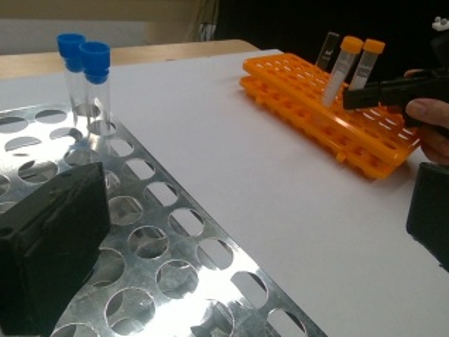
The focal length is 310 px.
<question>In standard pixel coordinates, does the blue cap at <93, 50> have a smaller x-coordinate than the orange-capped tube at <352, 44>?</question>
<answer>yes</answer>
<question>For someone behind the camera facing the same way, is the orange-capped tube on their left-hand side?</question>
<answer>no</answer>
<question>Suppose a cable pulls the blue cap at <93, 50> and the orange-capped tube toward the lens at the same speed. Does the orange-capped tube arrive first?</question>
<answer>no</answer>
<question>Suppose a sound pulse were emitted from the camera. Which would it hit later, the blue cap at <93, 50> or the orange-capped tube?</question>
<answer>the orange-capped tube</answer>
